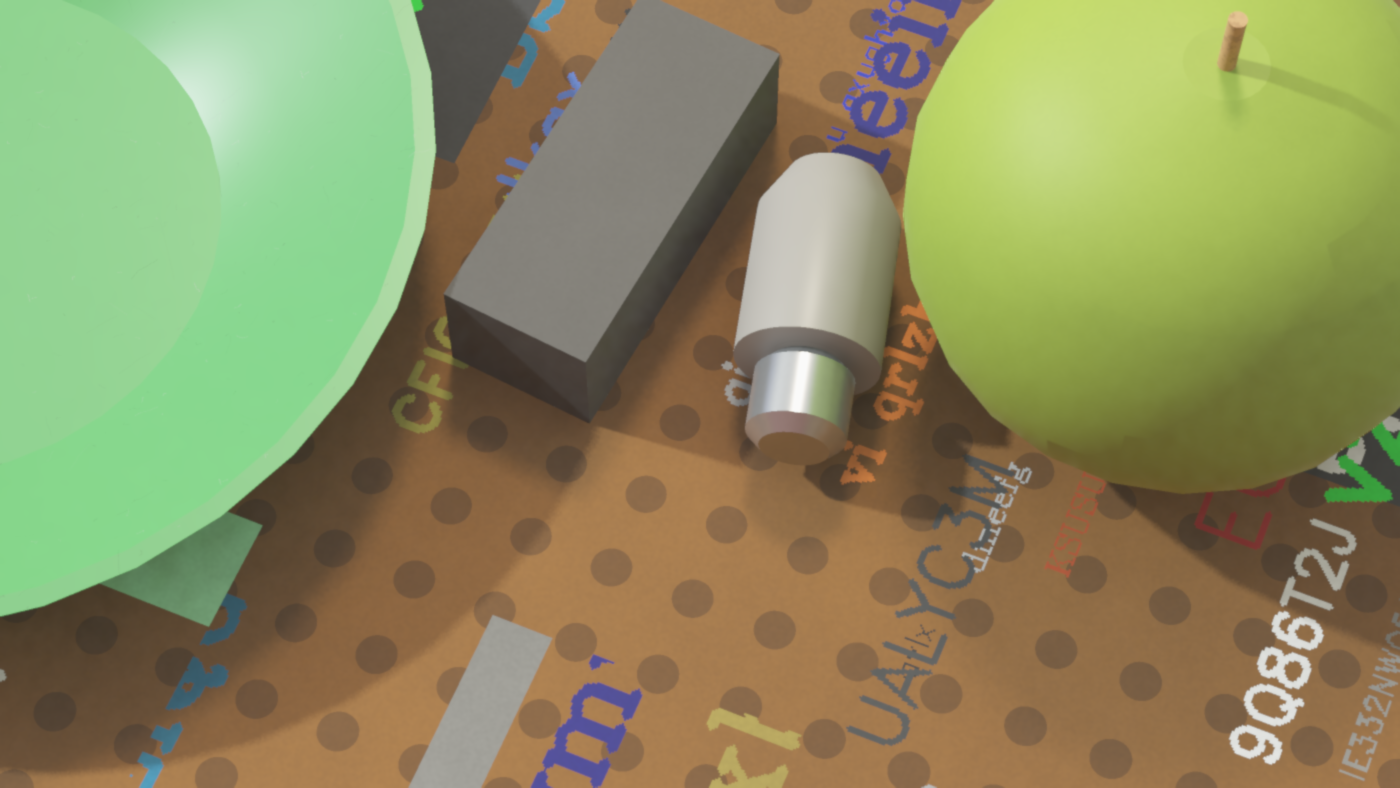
The physical width of the plug comes out to two centimetres.
Measured end to end, the plug is approximately five centimetres.
Seen from the camera, the block lies at a depth of forty-eight centimetres.
